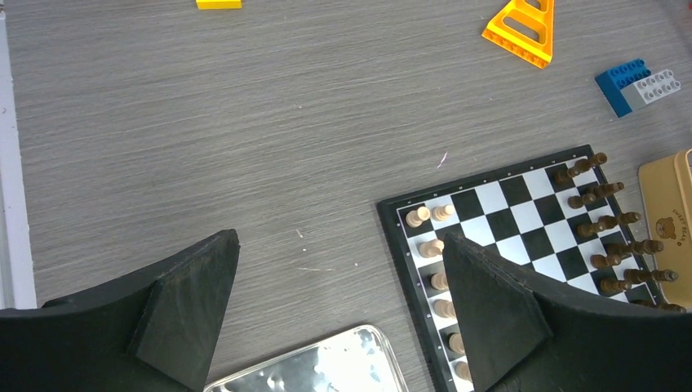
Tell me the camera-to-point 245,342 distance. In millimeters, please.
333
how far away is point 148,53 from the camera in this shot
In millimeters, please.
391
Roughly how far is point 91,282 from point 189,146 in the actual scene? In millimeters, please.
158
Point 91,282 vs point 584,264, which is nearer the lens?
point 91,282
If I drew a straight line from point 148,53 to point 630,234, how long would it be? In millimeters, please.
593
